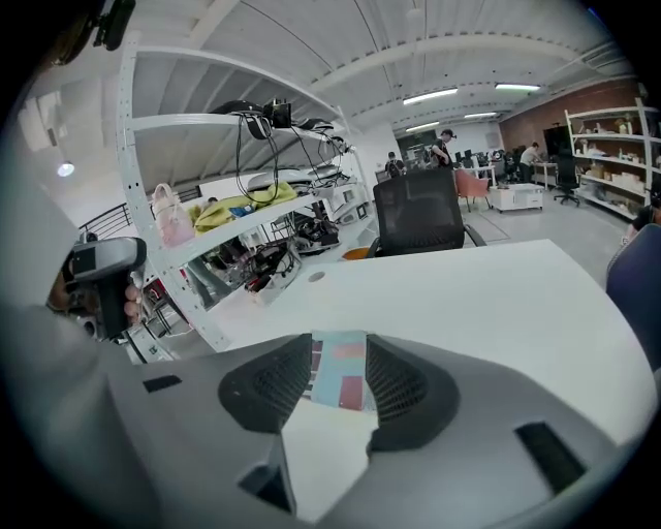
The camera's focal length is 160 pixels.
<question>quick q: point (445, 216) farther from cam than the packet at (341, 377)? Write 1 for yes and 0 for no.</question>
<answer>1</answer>
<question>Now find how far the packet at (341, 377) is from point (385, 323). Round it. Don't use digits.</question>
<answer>Five inches</answer>
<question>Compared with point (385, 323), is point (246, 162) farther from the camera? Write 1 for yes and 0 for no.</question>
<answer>1</answer>
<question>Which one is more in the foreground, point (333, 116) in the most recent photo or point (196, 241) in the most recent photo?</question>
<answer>Point (196, 241) in the most recent photo</answer>
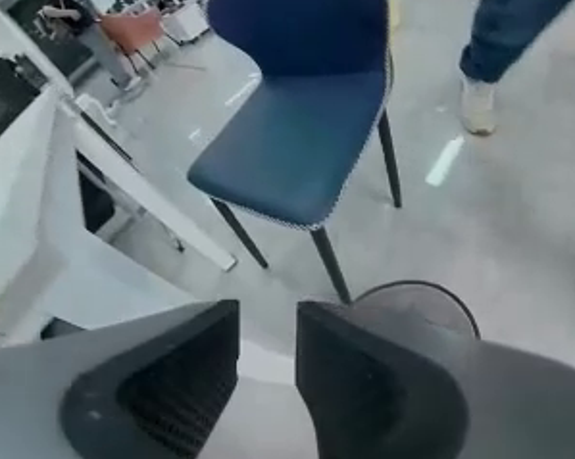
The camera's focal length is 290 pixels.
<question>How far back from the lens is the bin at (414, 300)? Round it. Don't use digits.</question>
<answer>Twenty inches</answer>
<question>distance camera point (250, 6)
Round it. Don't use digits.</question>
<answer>Twenty-one inches</answer>
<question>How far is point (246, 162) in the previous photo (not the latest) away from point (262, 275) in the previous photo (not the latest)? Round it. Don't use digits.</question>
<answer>Thirty-three inches</answer>
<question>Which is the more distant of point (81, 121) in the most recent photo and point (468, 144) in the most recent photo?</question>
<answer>Point (468, 144) in the most recent photo</answer>
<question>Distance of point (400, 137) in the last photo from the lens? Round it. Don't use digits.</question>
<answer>Thirty-nine inches</answer>
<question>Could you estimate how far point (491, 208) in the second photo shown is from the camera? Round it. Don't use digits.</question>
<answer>Thirty inches</answer>
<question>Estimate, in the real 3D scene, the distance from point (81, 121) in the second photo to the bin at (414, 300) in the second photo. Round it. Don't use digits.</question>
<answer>Twenty-nine inches</answer>
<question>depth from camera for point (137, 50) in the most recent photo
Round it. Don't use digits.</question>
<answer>One hundred ten inches</answer>
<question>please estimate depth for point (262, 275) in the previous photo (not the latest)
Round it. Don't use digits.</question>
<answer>Twenty-nine inches</answer>
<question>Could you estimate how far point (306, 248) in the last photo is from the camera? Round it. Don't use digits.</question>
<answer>Thirty-seven inches</answer>
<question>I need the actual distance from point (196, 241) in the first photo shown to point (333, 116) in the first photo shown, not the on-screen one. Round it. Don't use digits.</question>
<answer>Seventy-six inches</answer>
